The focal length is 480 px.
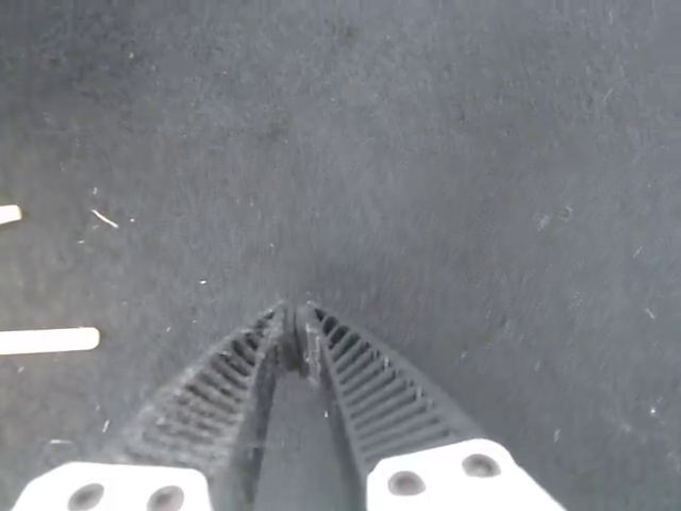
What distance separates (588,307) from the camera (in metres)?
0.154

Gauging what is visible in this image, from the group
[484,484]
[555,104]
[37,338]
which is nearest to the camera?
[484,484]

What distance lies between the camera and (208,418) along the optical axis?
0.089 meters

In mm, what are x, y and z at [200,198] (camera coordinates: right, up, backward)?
(-40, 15, -143)

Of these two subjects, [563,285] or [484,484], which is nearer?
[484,484]

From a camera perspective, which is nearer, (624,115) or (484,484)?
(484,484)

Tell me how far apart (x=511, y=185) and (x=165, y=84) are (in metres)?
0.112

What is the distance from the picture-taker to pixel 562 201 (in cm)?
15.7

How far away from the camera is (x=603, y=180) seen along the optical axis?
16.0 cm

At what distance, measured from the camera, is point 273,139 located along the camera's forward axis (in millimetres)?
148

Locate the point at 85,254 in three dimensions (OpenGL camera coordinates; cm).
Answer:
(-7.0, -0.2, -13.7)

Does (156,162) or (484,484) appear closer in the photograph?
(484,484)

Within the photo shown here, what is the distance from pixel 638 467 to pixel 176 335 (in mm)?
148

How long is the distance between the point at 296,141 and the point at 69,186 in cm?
6.7

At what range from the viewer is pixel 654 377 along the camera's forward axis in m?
0.155

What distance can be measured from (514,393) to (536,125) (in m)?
0.086

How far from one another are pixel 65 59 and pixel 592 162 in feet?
0.550

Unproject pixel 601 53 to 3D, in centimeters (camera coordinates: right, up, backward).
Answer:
(9.2, 6.7, -16.6)

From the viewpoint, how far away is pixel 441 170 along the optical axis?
0.154 metres

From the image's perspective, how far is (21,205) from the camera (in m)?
0.137

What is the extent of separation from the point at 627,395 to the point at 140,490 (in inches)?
5.75

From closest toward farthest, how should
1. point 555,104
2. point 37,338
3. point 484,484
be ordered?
point 484,484
point 37,338
point 555,104

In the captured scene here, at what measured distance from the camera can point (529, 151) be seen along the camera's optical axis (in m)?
0.158
